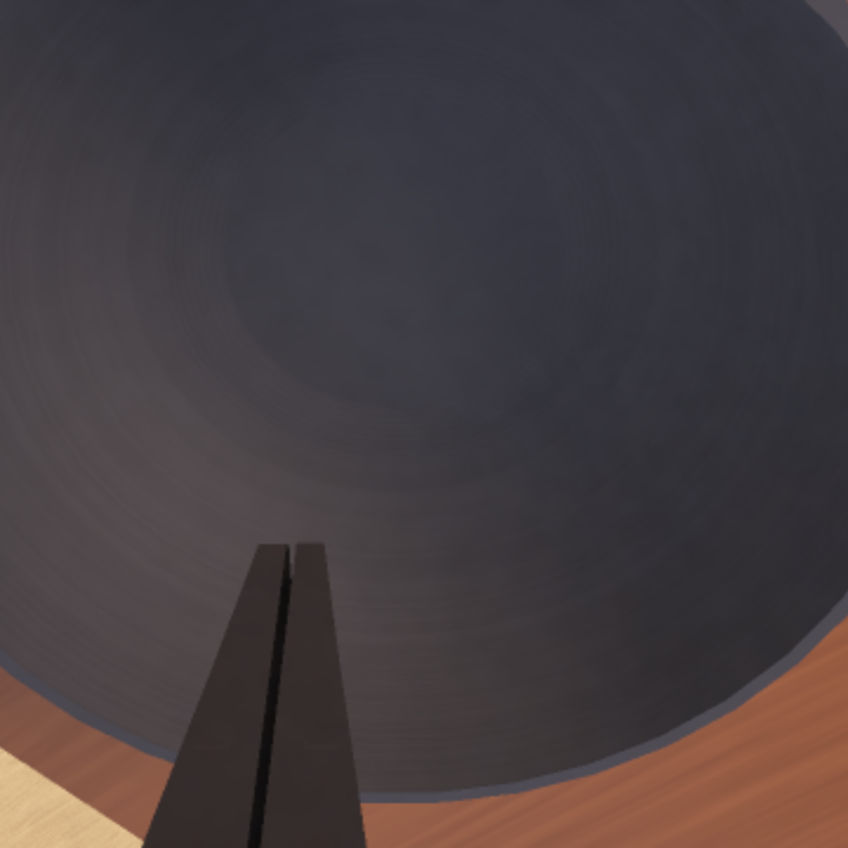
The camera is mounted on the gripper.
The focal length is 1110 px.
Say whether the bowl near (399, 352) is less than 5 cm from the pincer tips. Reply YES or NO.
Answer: NO
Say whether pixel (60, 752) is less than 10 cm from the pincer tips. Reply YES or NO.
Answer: NO
